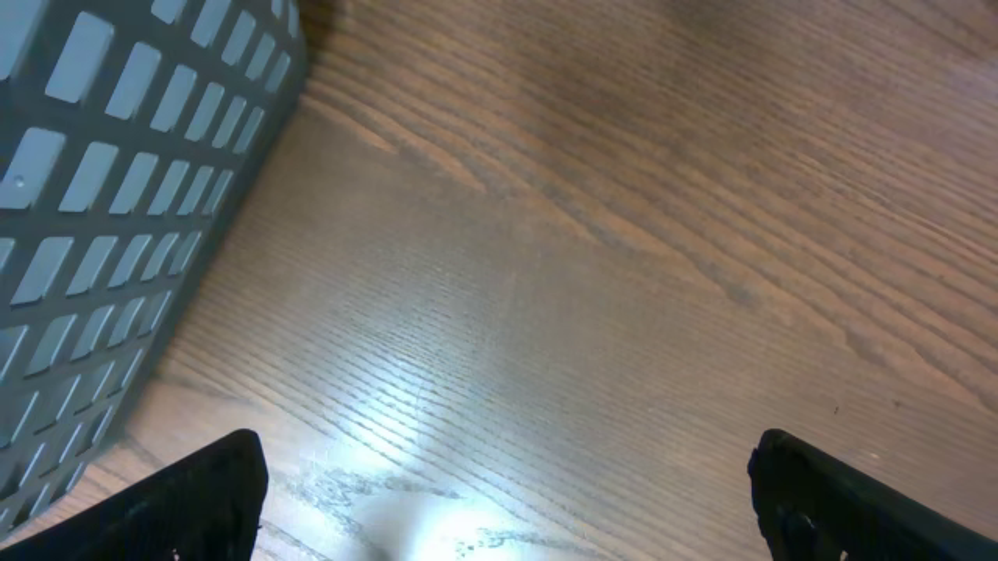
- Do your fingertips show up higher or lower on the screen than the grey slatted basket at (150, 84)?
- In the image, the fingertips appear lower than the grey slatted basket at (150, 84).
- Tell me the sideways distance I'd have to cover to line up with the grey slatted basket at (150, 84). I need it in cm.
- Measured left/right from the fingertips, the grey slatted basket at (150, 84) sits 12.4 cm left.
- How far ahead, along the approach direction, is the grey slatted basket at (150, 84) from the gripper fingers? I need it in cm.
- Measured along the approach axis, the fingertips are short of the grey slatted basket at (150, 84) by 11.8 cm.
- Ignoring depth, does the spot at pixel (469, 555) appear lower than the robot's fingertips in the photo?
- Yes.
